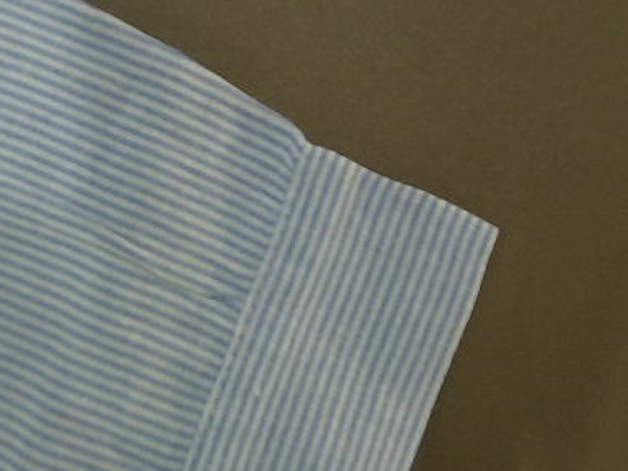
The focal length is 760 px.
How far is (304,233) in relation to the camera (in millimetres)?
157

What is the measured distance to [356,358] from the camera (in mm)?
158

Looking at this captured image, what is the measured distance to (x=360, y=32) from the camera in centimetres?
15.8

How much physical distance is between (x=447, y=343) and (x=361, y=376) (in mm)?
19

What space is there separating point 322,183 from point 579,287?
0.057m

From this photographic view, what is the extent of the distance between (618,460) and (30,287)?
12.7cm

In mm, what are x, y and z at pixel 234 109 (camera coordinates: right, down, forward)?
(-16, -26, 156)

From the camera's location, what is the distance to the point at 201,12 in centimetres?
15.7

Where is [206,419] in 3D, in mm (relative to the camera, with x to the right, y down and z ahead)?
(-22, 37, 153)

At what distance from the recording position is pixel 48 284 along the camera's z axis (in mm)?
155

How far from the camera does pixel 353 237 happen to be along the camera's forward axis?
0.520ft

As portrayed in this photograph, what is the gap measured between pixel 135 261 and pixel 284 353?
1.40 inches

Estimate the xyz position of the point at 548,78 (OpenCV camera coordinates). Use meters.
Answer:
(0.048, -0.033, 0.160)

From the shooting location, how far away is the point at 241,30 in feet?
0.516

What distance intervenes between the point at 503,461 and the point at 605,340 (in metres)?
0.033

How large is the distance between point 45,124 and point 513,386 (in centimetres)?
11.2

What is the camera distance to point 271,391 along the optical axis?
0.154 meters

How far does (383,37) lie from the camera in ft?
0.519
